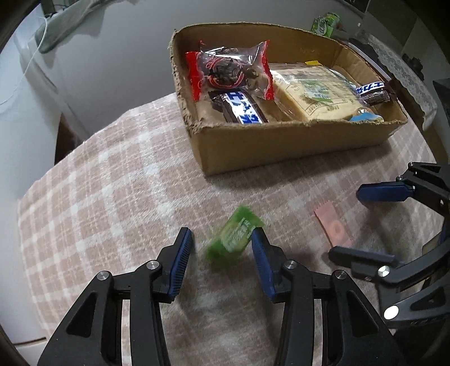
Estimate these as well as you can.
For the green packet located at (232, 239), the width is 23 millimeters.
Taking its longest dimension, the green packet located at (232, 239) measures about 47 millimeters.
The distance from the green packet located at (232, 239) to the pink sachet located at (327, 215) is 84 millimeters.
